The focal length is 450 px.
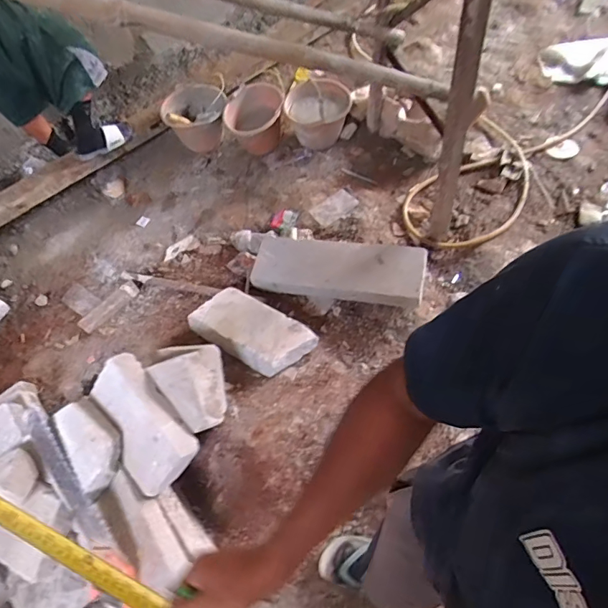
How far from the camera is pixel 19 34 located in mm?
1500

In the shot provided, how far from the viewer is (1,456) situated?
122.0 cm

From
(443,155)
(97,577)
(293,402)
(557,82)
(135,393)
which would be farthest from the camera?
(557,82)

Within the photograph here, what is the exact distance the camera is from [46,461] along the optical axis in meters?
1.15

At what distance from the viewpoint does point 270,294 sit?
1673 millimetres

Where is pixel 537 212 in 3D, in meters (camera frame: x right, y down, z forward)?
(0.862, -0.338, 1.666)

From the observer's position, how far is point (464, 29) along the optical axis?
3.682 feet

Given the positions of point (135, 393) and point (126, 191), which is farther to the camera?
point (126, 191)

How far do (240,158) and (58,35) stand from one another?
77.6cm

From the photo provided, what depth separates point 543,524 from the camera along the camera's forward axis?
278 millimetres

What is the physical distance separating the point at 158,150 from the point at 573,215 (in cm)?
172.1

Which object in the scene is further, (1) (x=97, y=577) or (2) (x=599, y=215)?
(2) (x=599, y=215)

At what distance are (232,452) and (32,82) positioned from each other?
1509 millimetres

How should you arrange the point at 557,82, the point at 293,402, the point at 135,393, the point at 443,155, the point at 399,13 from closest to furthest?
the point at 135,393 < the point at 293,402 < the point at 443,155 < the point at 399,13 < the point at 557,82

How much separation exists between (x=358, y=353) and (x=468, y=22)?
0.96 m

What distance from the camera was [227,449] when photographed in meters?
1.26

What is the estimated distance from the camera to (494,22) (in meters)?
2.34

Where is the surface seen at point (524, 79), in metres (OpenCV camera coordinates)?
(1.020, -1.037, 2.087)

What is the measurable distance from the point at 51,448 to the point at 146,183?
1302mm

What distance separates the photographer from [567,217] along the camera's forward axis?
164.1 centimetres

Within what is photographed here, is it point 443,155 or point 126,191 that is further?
point 126,191

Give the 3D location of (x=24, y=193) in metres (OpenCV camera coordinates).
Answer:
(-1.158, -0.458, 1.866)

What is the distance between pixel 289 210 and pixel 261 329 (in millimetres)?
652
